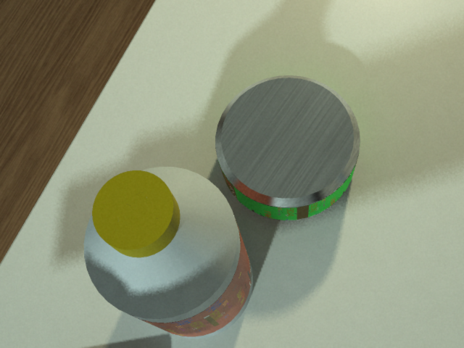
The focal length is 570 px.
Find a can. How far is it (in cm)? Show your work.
Position in the image: (288, 147)
Edges: (287, 75), (287, 220)
Apparent size = 220 − 75 = 145 px
Actual size ≈ 8.7 cm
Distance = focal length × actual size ÷ apparent size = 570 × 8.7 ÷ 145 = 34.2 cm
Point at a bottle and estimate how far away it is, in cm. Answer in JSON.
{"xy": [169, 251], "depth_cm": 21.8}
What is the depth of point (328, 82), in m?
0.38
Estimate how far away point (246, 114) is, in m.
0.34
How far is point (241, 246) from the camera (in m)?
0.26
